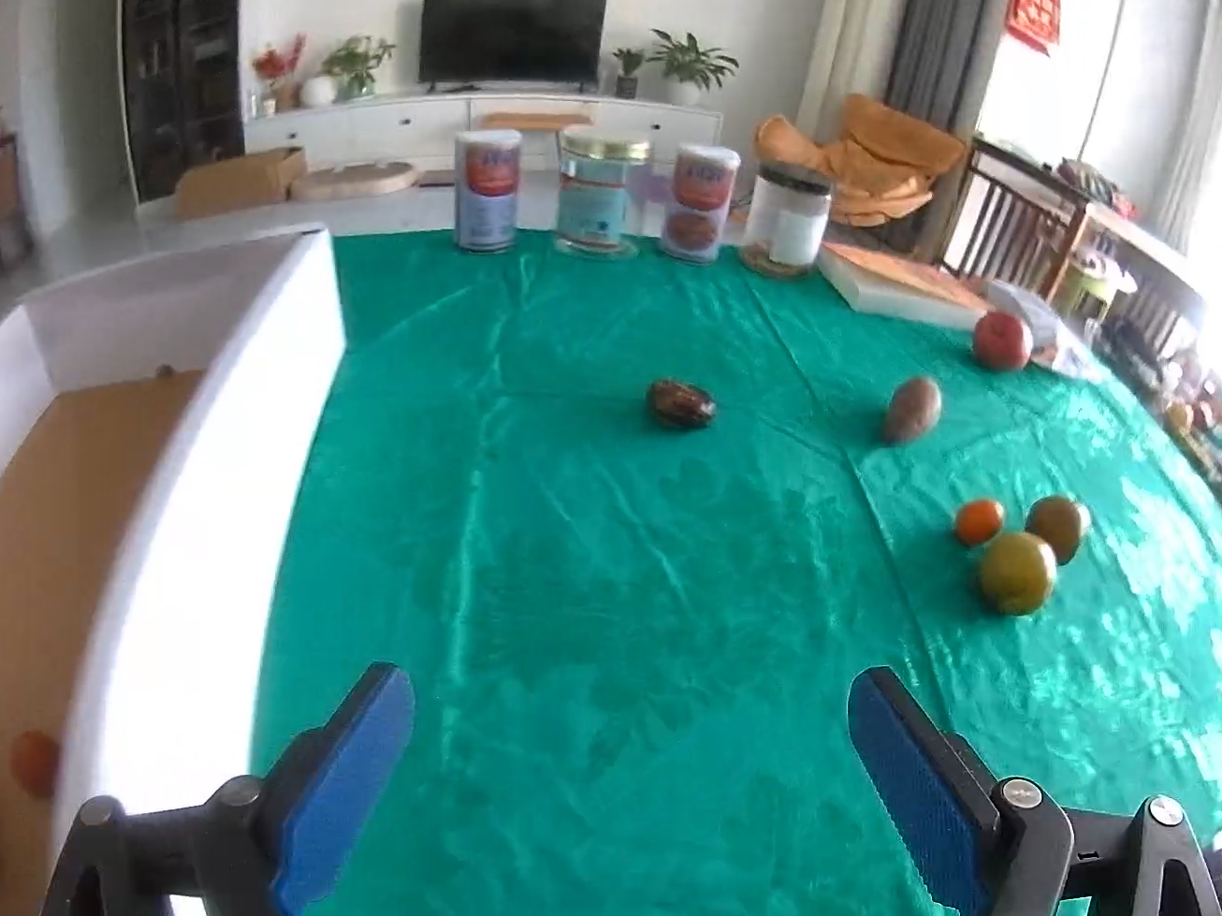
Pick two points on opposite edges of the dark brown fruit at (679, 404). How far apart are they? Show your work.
True size ≈ 4.4 cm
Opposite edges: (646, 397), (716, 413)
Size in pixels = √((716 − 646)² + (413 − 397)²) = 72 px
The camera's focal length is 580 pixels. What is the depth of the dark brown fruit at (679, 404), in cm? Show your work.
Depth = focal length × true size / size in pixels = 580 × 4.4 / 72 = 35.4 cm
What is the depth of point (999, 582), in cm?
27.8
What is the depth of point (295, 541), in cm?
26.5
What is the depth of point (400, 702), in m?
0.103
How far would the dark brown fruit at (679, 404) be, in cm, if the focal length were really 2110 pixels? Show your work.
Depth = focal length × true size / size in pixels = 2110 × 4.4 / 72 = 128.9 cm
